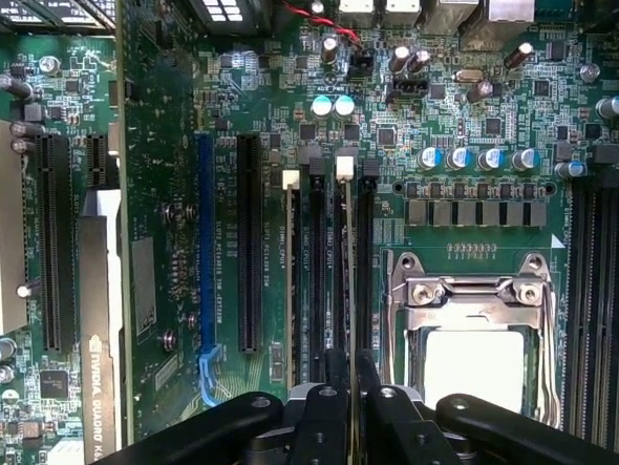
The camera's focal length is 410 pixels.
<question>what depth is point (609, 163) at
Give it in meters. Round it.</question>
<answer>roughly 0.17 meters</answer>
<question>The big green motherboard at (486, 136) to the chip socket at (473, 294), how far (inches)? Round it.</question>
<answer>roughly 3 inches</answer>
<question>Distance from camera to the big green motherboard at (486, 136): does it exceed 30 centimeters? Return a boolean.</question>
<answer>false</answer>
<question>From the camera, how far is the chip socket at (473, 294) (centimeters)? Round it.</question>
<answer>roughly 17 centimeters</answer>
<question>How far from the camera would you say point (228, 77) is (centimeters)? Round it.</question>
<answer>roughly 17 centimeters</answer>
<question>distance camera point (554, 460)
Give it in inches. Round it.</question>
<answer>roughly 3 inches</answer>
